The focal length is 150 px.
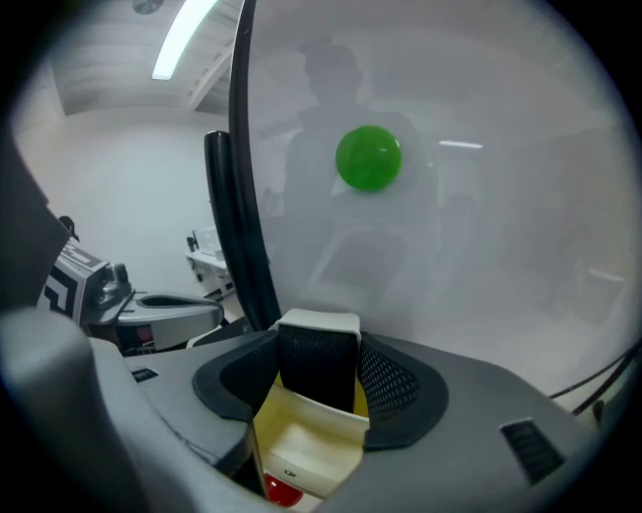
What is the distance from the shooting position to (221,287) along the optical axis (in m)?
1.846

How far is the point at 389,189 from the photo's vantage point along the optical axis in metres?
0.064

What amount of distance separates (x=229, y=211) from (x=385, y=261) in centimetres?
11.0

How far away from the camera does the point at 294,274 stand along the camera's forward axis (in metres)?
0.102

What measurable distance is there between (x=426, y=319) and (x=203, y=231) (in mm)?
1705

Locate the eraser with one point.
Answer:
[318, 354]

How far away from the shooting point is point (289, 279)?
0.106 meters

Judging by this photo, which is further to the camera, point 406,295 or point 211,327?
point 211,327

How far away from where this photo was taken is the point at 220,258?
1.149 m

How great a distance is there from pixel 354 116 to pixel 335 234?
2.39 inches

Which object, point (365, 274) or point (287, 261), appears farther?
point (287, 261)

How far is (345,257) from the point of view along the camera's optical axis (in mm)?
83

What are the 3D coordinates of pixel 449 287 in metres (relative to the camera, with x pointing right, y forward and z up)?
(0.067, 0.064, -0.017)

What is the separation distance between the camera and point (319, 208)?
0.081 metres

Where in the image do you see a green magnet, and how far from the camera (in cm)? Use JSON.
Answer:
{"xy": [368, 157], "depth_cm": 5.8}

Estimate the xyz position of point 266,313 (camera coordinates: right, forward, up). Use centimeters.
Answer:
(-4.9, 12.6, -5.2)

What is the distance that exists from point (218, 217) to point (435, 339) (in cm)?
17.8

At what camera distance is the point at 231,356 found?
6.3cm

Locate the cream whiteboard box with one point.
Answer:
(302, 446)

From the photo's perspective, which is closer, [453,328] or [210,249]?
[453,328]
